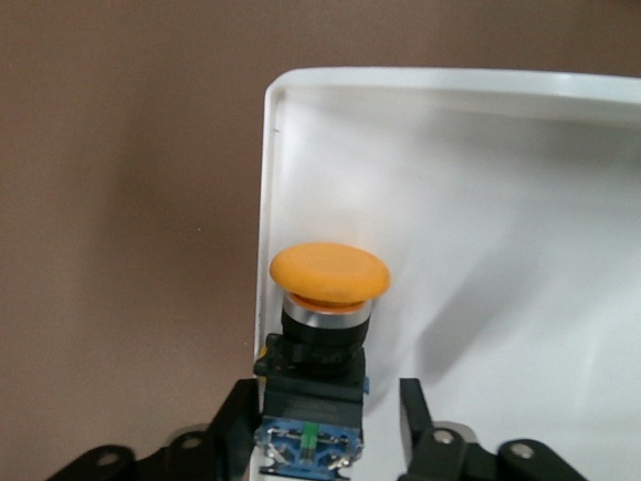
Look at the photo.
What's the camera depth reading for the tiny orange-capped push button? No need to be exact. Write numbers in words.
Five inches
